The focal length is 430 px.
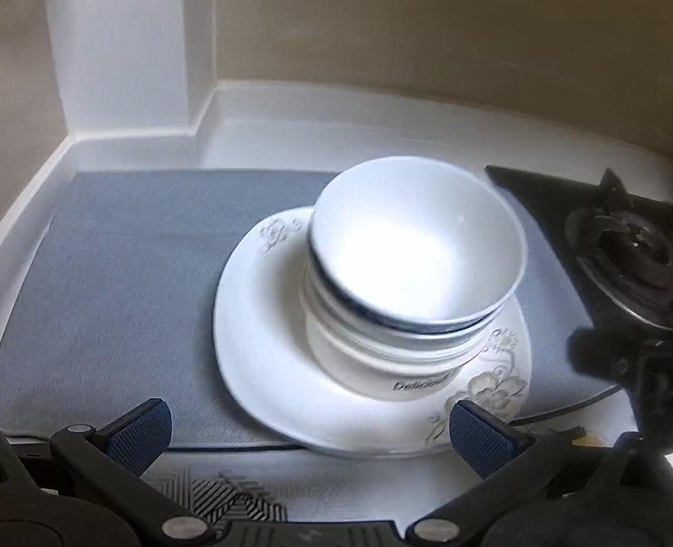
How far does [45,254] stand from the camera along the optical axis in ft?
1.08

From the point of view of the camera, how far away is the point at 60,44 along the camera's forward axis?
13.22 inches

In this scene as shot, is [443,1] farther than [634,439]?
Yes

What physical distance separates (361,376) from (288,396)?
1.67 inches

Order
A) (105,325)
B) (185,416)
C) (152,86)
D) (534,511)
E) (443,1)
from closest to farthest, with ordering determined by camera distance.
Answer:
(534,511) → (185,416) → (105,325) → (152,86) → (443,1)

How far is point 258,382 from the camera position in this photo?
0.23 m

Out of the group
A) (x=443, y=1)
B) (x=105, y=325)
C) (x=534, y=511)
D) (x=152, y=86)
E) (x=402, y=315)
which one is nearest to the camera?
(x=534, y=511)

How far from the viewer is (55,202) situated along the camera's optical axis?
0.38m

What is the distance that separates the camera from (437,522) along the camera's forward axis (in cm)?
6.0

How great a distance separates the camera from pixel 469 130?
0.59 metres

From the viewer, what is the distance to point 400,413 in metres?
0.24

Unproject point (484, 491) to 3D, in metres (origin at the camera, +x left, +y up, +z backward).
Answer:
(-0.028, -0.040, -0.068)

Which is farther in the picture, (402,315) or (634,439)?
(402,315)

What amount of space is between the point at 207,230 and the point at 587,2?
600 millimetres

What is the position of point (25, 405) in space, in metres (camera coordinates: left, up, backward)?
(0.226, -0.093, -0.240)

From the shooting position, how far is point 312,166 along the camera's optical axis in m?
0.49

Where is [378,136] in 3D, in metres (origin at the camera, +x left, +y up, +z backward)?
(-0.058, 0.188, -0.566)

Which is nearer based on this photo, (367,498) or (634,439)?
(634,439)

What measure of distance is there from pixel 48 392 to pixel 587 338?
1.461 feet

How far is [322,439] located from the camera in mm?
220

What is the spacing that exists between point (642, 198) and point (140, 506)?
76.7 centimetres

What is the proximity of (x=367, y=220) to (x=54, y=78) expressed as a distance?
1.282 ft

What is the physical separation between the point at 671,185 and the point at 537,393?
65.4 cm
